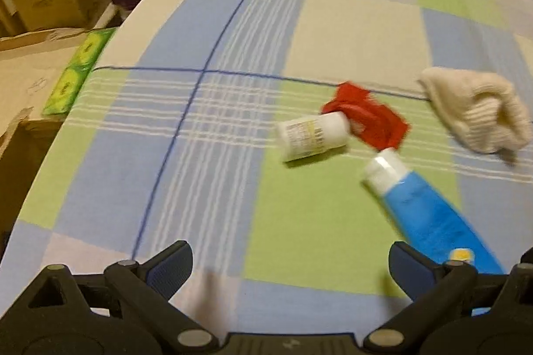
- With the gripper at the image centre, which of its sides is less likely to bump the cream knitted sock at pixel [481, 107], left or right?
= left
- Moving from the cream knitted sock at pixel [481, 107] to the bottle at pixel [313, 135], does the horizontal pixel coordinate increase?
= no
